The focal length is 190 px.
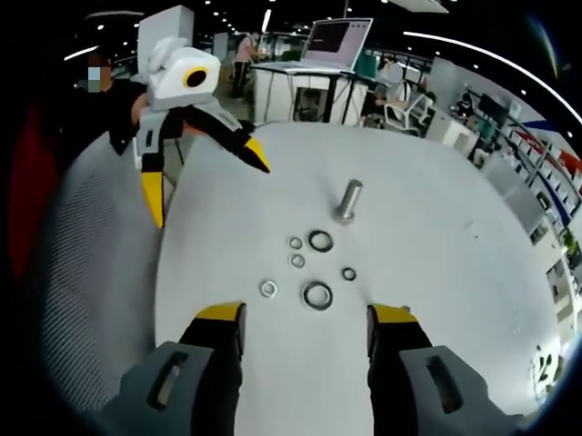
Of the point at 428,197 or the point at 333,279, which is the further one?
the point at 428,197

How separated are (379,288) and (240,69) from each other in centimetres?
356.0

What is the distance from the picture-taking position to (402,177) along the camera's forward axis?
1.271 feet

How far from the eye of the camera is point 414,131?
7.570 ft

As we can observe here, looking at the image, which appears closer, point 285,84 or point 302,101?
point 285,84

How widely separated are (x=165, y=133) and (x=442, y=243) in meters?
0.441

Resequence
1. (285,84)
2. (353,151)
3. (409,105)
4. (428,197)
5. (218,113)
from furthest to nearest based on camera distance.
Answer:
(409,105) → (285,84) → (353,151) → (428,197) → (218,113)

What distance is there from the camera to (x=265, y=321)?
0.175 metres

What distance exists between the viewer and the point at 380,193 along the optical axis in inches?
13.05

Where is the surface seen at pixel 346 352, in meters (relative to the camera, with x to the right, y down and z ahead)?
(0.050, 0.133, 0.158)

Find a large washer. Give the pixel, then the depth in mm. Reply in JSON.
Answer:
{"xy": [317, 295], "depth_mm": 199}

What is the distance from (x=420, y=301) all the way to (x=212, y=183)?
0.361 meters

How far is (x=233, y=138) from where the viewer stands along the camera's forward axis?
0.659 feet

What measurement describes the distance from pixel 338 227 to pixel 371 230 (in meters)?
0.052

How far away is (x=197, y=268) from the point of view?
202mm

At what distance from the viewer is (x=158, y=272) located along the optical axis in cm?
18.7

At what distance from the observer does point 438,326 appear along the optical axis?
175 mm

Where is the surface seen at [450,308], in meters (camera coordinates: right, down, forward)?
(0.221, 0.125, 0.192)
